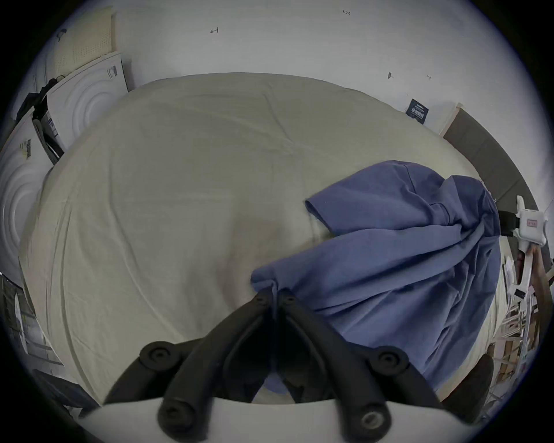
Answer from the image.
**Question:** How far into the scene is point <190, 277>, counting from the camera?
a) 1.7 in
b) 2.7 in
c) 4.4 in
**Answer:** c) 4.4 in

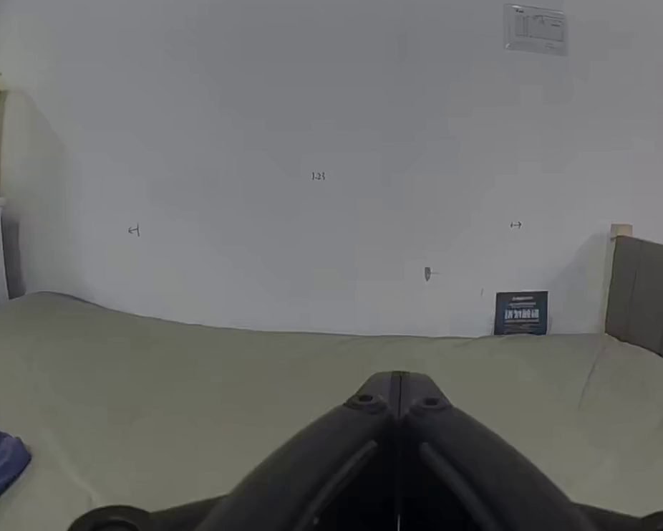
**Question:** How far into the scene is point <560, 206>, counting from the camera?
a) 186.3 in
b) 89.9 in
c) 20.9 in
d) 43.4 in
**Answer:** d) 43.4 in

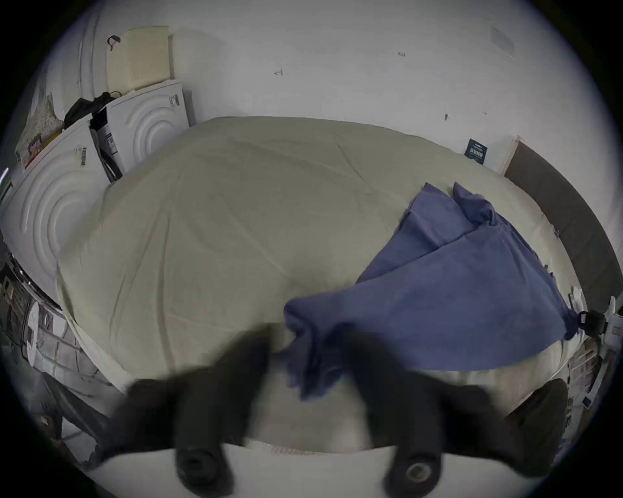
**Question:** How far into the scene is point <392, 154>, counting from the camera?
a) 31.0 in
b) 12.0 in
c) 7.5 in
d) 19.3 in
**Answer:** d) 19.3 in

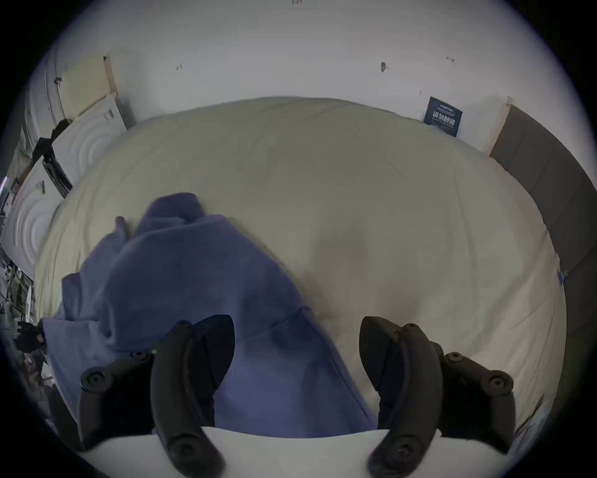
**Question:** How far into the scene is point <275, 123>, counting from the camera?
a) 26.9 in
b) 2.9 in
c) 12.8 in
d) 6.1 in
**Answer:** c) 12.8 in

